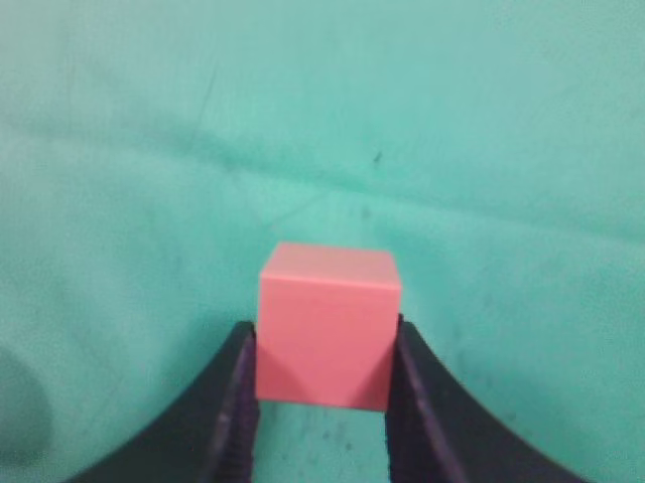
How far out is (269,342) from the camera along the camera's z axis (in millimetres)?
110

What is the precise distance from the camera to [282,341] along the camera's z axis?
11.1 centimetres

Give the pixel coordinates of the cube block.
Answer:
[326,325]
